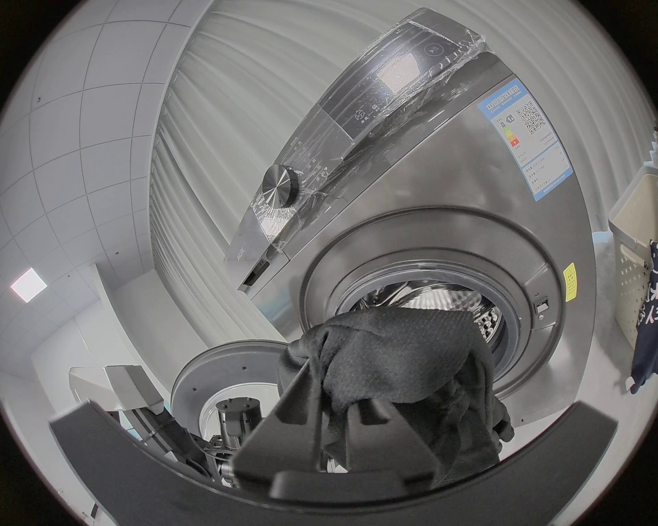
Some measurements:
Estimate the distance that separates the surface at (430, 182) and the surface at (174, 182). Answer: around 208.6 centimetres
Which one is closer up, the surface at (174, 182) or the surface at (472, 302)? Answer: the surface at (472, 302)
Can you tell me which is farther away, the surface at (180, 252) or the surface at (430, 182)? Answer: the surface at (180, 252)
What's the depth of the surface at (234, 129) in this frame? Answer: around 80.0 centimetres
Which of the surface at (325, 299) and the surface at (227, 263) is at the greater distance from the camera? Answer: the surface at (227, 263)
